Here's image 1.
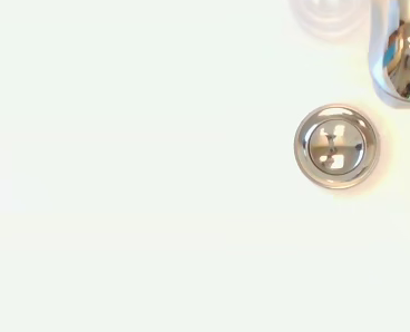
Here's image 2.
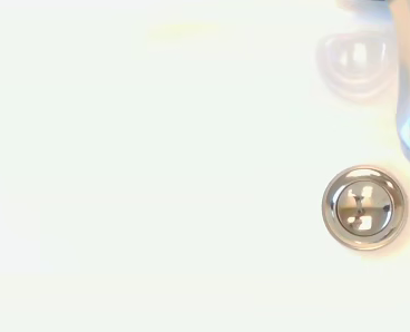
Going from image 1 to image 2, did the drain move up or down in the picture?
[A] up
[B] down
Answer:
[B] down
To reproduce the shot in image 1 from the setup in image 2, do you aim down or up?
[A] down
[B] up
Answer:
[A] down
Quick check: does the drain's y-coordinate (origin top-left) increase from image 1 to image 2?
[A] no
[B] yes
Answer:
[B] yes
